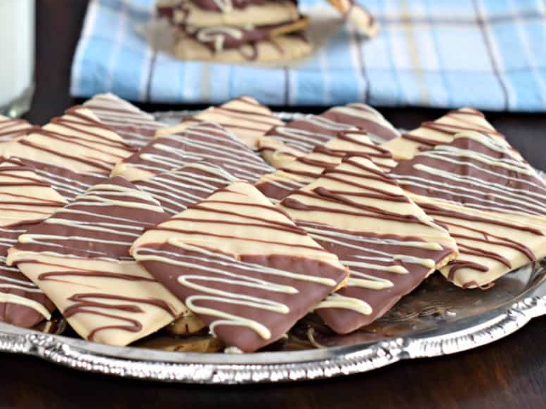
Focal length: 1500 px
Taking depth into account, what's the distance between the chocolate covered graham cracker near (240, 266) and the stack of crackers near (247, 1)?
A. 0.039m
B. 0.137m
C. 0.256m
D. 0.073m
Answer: C
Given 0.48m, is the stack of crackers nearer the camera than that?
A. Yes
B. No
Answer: B
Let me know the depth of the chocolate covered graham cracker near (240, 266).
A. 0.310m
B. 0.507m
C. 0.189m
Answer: B
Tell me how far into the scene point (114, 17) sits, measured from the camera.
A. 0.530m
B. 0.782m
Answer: B
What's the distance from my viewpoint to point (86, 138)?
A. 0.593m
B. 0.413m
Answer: A
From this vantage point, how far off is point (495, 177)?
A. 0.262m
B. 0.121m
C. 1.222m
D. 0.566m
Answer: D
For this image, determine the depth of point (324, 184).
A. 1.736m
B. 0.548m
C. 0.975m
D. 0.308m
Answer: B
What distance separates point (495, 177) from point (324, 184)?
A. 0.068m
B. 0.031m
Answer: A
